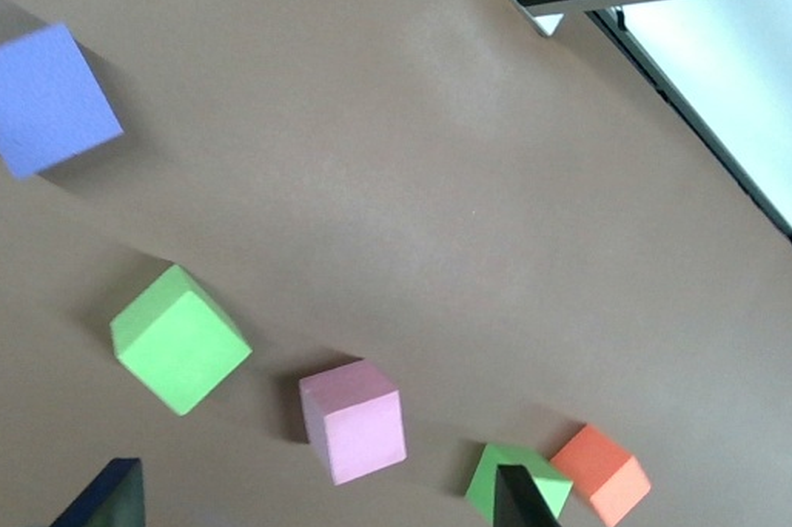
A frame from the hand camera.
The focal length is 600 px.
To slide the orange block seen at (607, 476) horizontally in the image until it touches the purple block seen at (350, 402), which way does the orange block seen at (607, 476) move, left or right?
Left

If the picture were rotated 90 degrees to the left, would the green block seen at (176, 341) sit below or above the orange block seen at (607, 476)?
Below

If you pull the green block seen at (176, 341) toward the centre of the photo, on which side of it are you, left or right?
Right

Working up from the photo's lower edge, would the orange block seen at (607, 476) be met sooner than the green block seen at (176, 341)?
Yes

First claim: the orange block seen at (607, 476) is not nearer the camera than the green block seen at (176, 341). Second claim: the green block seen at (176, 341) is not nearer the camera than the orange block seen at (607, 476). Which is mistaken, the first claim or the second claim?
The second claim

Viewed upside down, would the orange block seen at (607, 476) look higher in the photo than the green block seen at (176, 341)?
Yes

